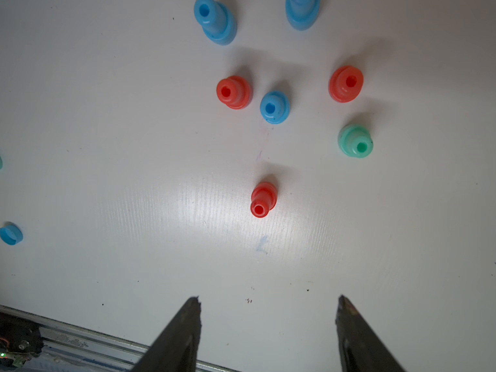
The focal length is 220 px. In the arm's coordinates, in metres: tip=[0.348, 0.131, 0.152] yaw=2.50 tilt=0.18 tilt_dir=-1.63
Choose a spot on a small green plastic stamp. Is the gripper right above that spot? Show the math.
Small green plastic stamp: at (354, 138)
Spot straight below the gripper: (282, 196)
Error right in the image ≈ 0.056 m
Error up in the image ≈ 0.060 m
Image right, in the arm's axes = (cos(yaw), sin(yaw)) = (cos(2.50), sin(2.50)) = (-0.801, 0.598)
Image up, in the arm's axes = (-sin(yaw), cos(yaw)) = (-0.598, -0.801)
Move = error right × image right + error up × image up = 0.056 × (-0.801, 0.598) + 0.060 × (-0.598, -0.801) = (-0.081, -0.015) m
Target = tip + move = (0.348, 0.131) + (-0.081, -0.015) = (0.267, 0.116) m
Length of the move = √((-0.081)² + (-0.015)²) = 0.082 m
Lined up (within 0.02 m)? 0.082 ≥ 0.02, so no
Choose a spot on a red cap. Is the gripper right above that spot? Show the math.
Red cap: at (234, 89)
Spot straight below the gripper: (282, 196)
Error right in the image ≈ -0.037 m
Error up in the image ≈ 0.093 m
Image right, in the arm's axes = (cos(yaw), sin(yaw)) = (cos(2.50), sin(2.50)) = (-0.801, 0.598)
Image up, in the arm's axes = (-sin(yaw), cos(yaw)) = (-0.598, -0.801)
Move = error right × image right + error up × image up = -0.037 × (-0.801, 0.598) + 0.093 × (-0.598, -0.801) = (-0.026, -0.097) m
Target = tip + move = (0.348, 0.131) + (-0.026, -0.097) = (0.322, 0.034) m
Length of the move = √((-0.026)² + (-0.097)²) = 0.100 m
Lined up (within 0.02 m)? 0.100 ≥ 0.02, so no
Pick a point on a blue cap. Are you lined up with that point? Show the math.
Blue cap: at (11, 235)
Spot straight below the gripper: (282, 196)
Error right in the image ≈ -0.354 m
Error up in the image ≈ -0.067 m
Image right, in the arm's axes = (cos(yaw), sin(yaw)) = (cos(2.50), sin(2.50)) = (-0.801, 0.598)
Image up, in the arm's axes = (-sin(yaw), cos(yaw)) = (-0.598, -0.801)
Move = error right × image right + error up × image up = -0.354 × (-0.801, 0.598) + (-0.067) × (-0.598, -0.801) = (0.324, -0.158) m
Target = tip + move = (0.348, 0.131) + (0.324, -0.158) = (0.672, -0.027) m
Length of the move = √(0.324² + (-0.158)²) = 0.360 m
Lined up (within 0.02 m)? 0.360 ≥ 0.02, so no
